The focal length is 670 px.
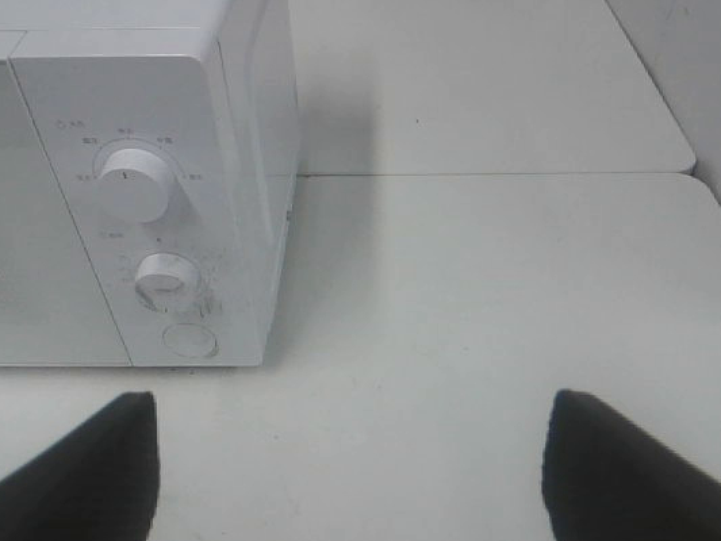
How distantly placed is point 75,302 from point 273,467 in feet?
0.541

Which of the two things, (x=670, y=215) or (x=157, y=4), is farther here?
(x=670, y=215)

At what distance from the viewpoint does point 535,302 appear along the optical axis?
53.6 centimetres

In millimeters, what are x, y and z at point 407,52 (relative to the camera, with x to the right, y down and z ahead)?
(58, -268, 830)

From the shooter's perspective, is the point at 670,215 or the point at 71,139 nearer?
the point at 71,139

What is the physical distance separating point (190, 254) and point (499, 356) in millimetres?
237

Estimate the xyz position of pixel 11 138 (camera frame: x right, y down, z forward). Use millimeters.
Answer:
(-177, -67, 343)

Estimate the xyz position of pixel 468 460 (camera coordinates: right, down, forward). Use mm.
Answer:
(70, 122, 438)

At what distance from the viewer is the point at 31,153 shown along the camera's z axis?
1.143ft

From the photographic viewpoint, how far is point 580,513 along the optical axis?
4.20 inches

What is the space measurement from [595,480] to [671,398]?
414 mm

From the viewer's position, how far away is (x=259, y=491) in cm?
42.6

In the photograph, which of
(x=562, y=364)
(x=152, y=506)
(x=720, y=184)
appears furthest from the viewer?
(x=720, y=184)

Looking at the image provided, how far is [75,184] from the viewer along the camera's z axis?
1.190 ft

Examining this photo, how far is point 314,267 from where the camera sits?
568 millimetres

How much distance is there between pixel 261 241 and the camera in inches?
17.86

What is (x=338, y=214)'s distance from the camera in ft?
2.018

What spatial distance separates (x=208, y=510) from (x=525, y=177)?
1.360 feet

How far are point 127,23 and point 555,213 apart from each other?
16.09 inches

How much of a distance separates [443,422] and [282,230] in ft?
0.651

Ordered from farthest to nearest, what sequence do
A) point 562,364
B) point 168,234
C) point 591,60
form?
1. point 591,60
2. point 562,364
3. point 168,234

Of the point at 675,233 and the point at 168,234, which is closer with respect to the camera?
the point at 168,234

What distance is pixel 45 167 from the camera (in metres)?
0.355
